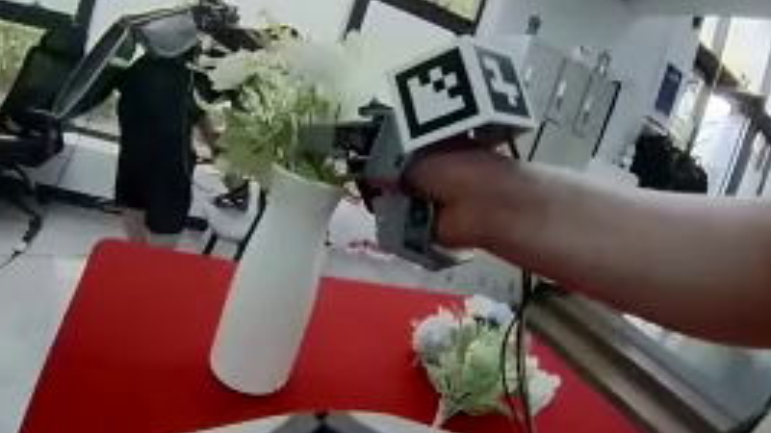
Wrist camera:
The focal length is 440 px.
### Any idea how wide the vase @ (272, 295) is?
0.081 m

### what is distance of the vase @ (272, 295) to the camera
0.406 m

